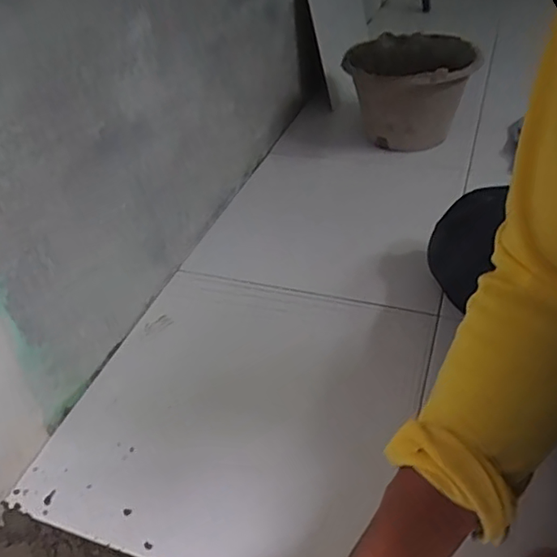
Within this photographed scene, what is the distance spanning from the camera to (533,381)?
34.9 cm

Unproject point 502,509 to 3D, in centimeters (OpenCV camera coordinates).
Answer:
(14.3, 14.8, 34.4)

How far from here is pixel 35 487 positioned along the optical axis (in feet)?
1.885

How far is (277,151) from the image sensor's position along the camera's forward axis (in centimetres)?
111.8

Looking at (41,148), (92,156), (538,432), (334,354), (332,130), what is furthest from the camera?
(332,130)

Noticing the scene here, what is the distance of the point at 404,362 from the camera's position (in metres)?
0.668

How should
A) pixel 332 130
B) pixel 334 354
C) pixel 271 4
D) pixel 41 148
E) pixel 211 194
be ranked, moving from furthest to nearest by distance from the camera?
1. pixel 332 130
2. pixel 271 4
3. pixel 211 194
4. pixel 334 354
5. pixel 41 148

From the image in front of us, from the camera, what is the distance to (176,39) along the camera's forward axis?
2.369ft

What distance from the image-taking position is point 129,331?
2.388ft

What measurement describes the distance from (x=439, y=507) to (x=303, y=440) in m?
0.256

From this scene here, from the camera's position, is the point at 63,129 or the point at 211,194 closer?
the point at 63,129

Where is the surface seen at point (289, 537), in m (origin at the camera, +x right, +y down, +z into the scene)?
(0.011, 0.246, 0.513)

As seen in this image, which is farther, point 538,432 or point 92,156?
point 92,156

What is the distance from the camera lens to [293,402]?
0.641m

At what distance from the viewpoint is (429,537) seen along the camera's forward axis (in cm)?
35.2

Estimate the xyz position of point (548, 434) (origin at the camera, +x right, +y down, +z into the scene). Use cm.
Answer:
(17.6, 10.1, 35.1)

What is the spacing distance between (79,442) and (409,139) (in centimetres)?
80.3

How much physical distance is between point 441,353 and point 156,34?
53.1 centimetres

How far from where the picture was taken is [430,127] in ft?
3.445

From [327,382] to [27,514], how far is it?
0.354 m

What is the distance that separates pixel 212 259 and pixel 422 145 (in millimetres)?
500

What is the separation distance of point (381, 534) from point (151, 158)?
55.2cm

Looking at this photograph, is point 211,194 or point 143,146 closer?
point 143,146
